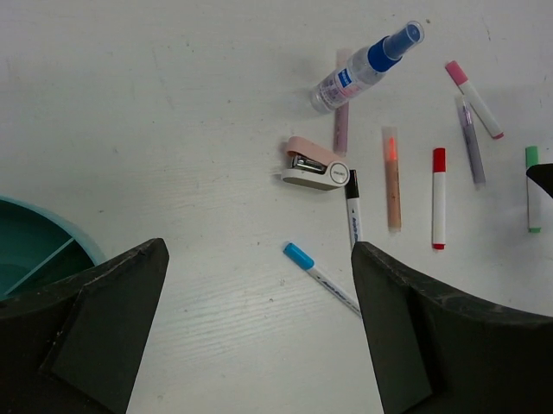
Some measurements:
* **the point at (218, 189) distance from lens (mm):** 312
* **the point at (480, 306) distance from lens (mm):** 76
* **estimated depth of the point at (280, 120) (mm):** 340
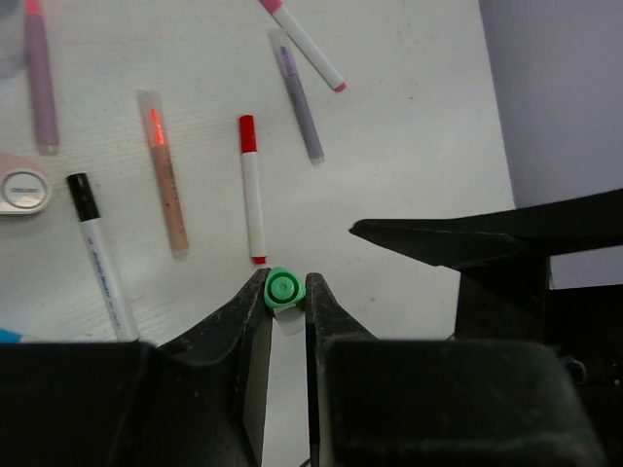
* **the point at (318, 186) distance from lens (mm):** 363
* **the point at (348, 300) distance from lens (mm):** 386
* **estimated depth of the point at (80, 56) (mm):** 246
